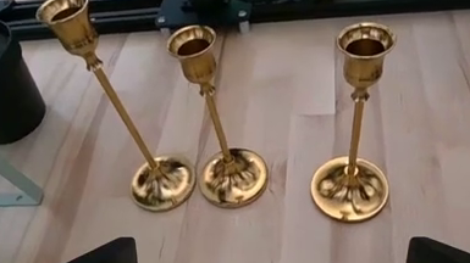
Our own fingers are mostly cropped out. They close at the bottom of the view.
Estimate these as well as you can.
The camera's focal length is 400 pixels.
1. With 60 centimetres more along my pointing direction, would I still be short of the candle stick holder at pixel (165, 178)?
No.
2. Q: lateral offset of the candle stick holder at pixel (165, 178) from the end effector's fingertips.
84 millimetres to the left.
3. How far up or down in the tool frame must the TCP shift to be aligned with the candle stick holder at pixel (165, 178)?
66 millimetres down.
